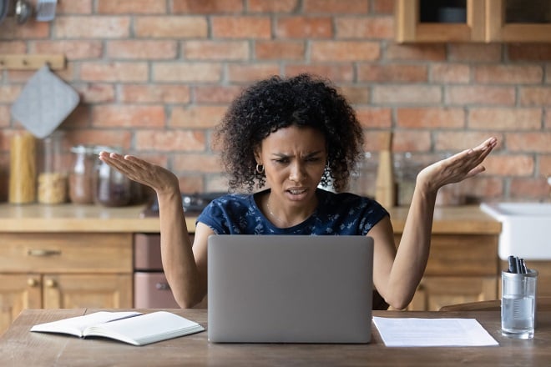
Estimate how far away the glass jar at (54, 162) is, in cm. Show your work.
Edge pixels: (54, 131), (54, 204)
True span ≈ 29.6 cm
Span in the image = 204 − 131 = 73 px
Focal length ≈ 860 px
Distance from the camera = focal length × true span / span in the image = 860 × 29.6 / 73 = 348.7 cm
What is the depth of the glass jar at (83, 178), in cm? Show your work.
Edge pixels: (82, 145), (80, 204)
True span ≈ 23.4 cm
Span in the image = √((82 − 80)² + (204 − 145)²) = 59 px
Distance from the camera = focal length × true span / span in the image = 860 × 23.4 / 59 = 341.1 cm
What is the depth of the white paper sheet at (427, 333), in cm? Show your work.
Edge pixels: (378, 332), (489, 333)
True span ≈ 22.3 cm
Span in the image = √((489 − 378)² + (333 − 332)²) = 111 px
Distance from the camera = focal length × true span / span in the image = 860 × 22.3 / 111 = 172.8 cm
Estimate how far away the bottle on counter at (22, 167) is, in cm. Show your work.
Edge pixels: (22, 131), (22, 204)
True span ≈ 29.1 cm
Span in the image = 204 − 131 = 73 px
Distance from the camera = focal length × true span / span in the image = 860 × 29.1 / 73 = 342.8 cm
